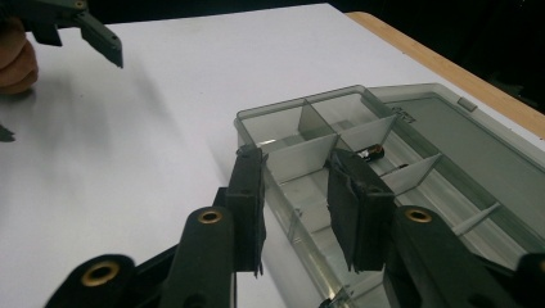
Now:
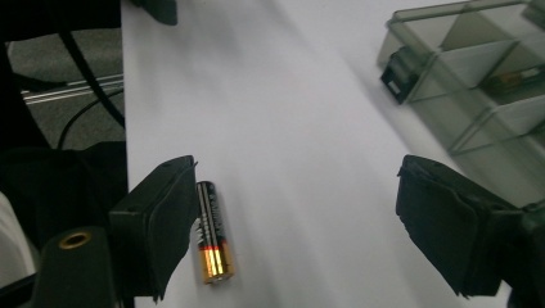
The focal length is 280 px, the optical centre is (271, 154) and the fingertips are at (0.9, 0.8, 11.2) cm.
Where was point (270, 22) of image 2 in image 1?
[146, 112]
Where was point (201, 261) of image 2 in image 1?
out of view
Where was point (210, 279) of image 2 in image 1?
out of view
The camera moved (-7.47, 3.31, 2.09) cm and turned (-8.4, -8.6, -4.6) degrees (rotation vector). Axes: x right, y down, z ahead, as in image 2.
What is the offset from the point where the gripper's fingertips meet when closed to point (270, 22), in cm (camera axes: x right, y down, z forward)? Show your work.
Match in image 1: (146, 112)
Lens distortion: small
With the camera's turn undone = (146, 112) rotated by (8.4, 8.6, 4.6) degrees = (195, 64)
Disparity in x = 195 - 270 = -75 px
Pixels from centre = 195 - 271 = -76 px
Depth = (focal length * move right - pixels from centre * move ahead) / disparity = (280 * (-7.47) - (-76) * 2.09) / (-75) = (-2091.6 - (-158.84)) / (-75) = -1932.76 / (-75) = 25.8 cm
Right of the camera: about -0.1 cm
Down from the camera: about -12.3 cm
From the fingertips = (right, down, depth) - fingertips = (-0.1, -12.3, 25.8) - (0.9, 0.8, 11.2) = (-1.0, -13.1, 14.6) cm
Is that point where the fingertips would close? no
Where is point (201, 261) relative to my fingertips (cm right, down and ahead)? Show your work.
Match in image 1: out of view, so can't triangulate
Depth by eye: about 12.8 cm
Right of the camera = (x - centre x) * depth / focal length = (201 - 271) * 12.8 / 280 = -3.2 cm
Down from the camera = (y - centre y) * depth / focal length = (261 - 154) * 12.8 / 280 = 4.9 cm
From the fingertips = (right, down, depth) - fingertips = (-3.2, 4.9, 12.8) - (0.9, 0.8, 11.2) = (-4.1, 4.1, 1.6) cm
Is that point where the fingertips would close? no
